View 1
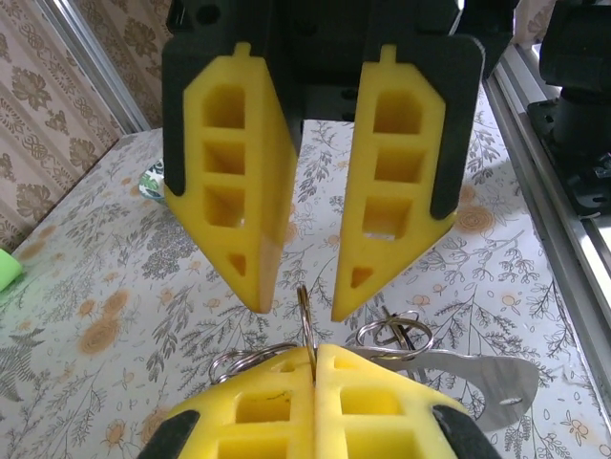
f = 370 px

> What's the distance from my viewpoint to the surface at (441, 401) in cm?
6.5
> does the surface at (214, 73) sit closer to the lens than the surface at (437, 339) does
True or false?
True
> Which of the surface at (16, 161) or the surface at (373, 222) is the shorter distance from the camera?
surface at (373, 222)
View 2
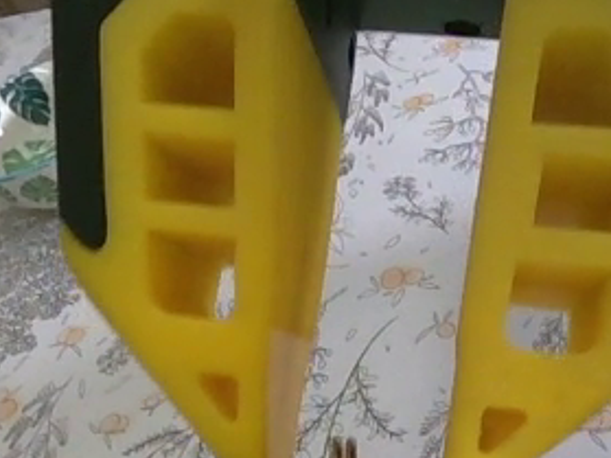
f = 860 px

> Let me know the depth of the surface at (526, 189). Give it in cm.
8.8
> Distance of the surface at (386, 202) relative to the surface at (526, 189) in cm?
34.5
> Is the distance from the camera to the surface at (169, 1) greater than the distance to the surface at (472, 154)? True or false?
False
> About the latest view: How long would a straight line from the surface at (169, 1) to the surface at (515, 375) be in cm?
5.5
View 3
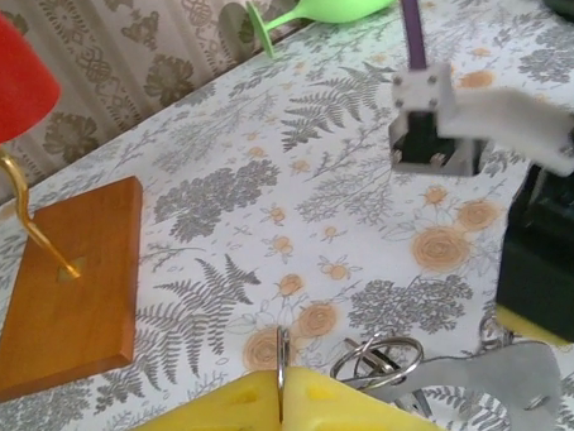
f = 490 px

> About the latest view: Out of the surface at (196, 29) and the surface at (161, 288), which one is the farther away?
surface at (196, 29)
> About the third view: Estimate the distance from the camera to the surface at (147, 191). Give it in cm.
52.1
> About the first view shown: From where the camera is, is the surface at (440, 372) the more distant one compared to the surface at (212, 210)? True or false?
True
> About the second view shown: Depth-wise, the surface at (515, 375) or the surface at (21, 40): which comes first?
surface at (515, 375)
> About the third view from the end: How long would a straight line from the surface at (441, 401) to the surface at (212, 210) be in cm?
6.6
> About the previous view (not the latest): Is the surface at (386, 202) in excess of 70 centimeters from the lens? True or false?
False
